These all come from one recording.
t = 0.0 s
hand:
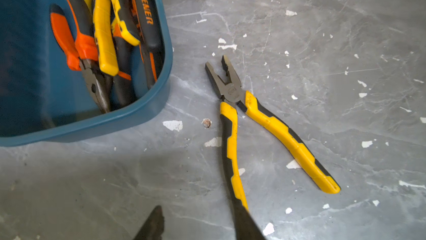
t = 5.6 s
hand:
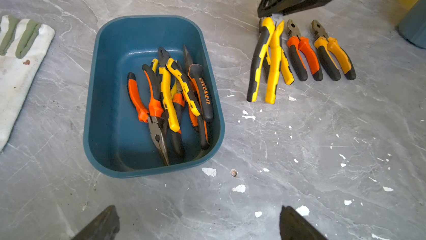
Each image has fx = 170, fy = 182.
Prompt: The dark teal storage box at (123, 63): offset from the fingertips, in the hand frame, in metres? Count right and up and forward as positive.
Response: [-0.136, 0.031, 0.262]

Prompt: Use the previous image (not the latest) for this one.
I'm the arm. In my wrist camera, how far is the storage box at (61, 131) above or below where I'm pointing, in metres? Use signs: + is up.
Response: 0.030

